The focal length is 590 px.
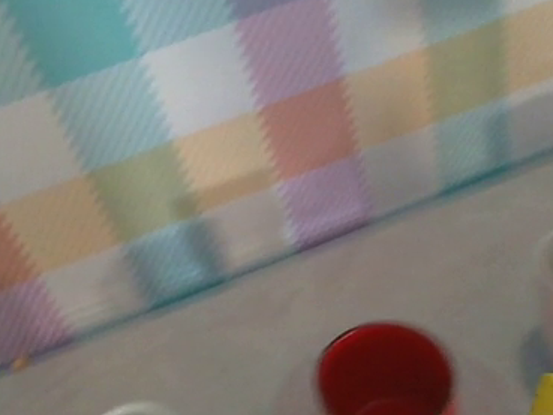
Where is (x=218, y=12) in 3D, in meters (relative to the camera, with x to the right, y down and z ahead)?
(-0.051, -0.168, 0.499)

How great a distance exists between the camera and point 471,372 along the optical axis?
478mm

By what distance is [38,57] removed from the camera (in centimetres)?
47.0

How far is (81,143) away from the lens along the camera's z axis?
51.9cm

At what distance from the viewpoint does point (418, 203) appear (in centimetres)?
68.0

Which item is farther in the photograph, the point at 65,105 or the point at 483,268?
the point at 483,268

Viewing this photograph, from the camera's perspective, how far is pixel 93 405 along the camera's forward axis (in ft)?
1.745

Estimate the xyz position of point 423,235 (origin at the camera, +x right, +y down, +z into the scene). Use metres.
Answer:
(0.149, 0.028, 0.616)

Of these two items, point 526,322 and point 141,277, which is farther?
point 141,277

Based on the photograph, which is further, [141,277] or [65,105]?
[141,277]

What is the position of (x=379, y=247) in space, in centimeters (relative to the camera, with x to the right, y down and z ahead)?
(10.5, 4.1, 61.5)

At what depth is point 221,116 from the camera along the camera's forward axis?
550 mm

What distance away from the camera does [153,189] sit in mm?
565

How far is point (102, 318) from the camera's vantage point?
0.622m

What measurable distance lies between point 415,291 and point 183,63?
11.72 inches

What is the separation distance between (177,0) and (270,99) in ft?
0.421

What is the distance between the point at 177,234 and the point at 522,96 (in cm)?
39.8

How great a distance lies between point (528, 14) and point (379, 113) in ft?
0.582

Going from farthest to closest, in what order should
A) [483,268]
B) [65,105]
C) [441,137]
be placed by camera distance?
[441,137], [483,268], [65,105]

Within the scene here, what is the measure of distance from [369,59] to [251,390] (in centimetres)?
32.5

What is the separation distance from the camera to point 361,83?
58.0 cm

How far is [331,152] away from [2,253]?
34.1 centimetres

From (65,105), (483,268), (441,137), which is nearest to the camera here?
(65,105)
